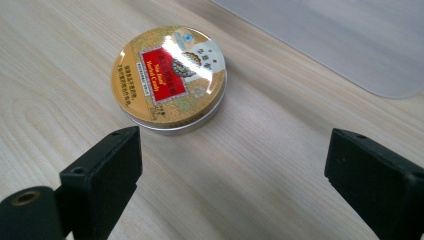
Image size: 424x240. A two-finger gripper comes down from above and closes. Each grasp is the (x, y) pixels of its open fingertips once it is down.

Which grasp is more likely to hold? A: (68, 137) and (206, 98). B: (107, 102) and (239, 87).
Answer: B

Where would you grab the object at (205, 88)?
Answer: [[108, 109], [234, 64]]

